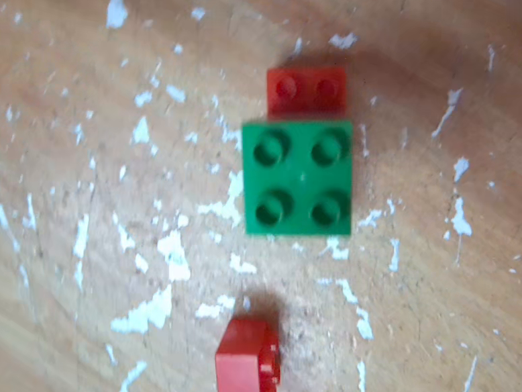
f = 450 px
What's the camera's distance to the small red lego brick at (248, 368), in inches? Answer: 8
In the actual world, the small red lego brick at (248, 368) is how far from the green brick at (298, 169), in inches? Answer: 4
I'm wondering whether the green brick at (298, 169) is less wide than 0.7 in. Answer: nope
